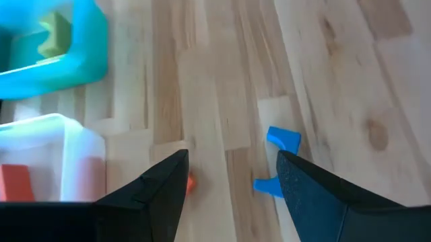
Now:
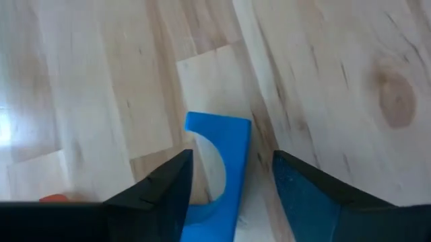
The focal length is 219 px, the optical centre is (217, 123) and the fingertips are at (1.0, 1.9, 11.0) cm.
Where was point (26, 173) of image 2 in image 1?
[161, 151]
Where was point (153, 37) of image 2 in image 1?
[245, 87]
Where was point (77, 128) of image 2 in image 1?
[195, 129]
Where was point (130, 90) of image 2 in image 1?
[228, 113]
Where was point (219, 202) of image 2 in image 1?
[275, 179]
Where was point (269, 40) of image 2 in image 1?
[310, 96]
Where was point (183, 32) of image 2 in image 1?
[262, 86]
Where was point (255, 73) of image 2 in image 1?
[301, 112]
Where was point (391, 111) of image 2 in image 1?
[375, 142]
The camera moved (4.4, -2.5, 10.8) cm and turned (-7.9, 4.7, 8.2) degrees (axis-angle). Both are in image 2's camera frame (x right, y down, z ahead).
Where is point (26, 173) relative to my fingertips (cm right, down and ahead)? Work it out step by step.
Same point in image 1: (161, 151)
Lens distortion: small
Without the rotation = (161, 151) rotated by (7.9, -4.7, -8.2) degrees = (145, 130)
Parallax in x = 145 - 26 = 119 px
Pixels from centre = 145 - 217 = -72 px
Depth = (focal length × move right - pixels from centre × move ahead) / parallax = (219 × 4.4 - (-72) × 10.8) / 119 = (963.6 - (-777.6)) / 119 = 1741.2 / 119 = 14.6 cm
Right of the camera ≈ -12.9 cm
Down from the camera ≈ 3.4 cm
From the fingertips = (right, down, depth) - fingertips = (-12.9, 3.4, 14.6) - (1.0, 1.9, 11.0) = (-13.9, 1.5, 3.6) cm
Would the fingertips close on that exact spot? no
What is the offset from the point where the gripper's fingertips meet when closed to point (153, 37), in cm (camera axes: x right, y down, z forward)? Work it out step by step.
Same point in image 1: (245, 87)
Lens distortion: small
Without the rotation = (245, 87) rotated by (7.9, -4.7, -8.2) degrees = (220, 53)
Parallax in x = 220 - 153 = 67 px
Pixels from centre = 220 - 217 = 3 px
Depth = (focal length × move right - pixels from centre × move ahead) / parallax = (219 × 4.4 - 3 × 10.8) / 67 = (963.6 - 32.4) / 67 = 931.2 / 67 = 13.9 cm
Right of the camera = (x - centre x) × depth / focal length = (153 - 217) × 13.9 / 219 = -4.1 cm
Down from the camera = (y - centre y) × depth / focal length = (37 - 123) × 13.9 / 219 = -5.5 cm
From the fingertips = (right, down, depth) - fingertips = (-4.1, -5.5, 13.9) - (1.0, 1.9, 11.0) = (-5.1, -7.4, 2.9) cm
Would the fingertips close on that exact spot? no
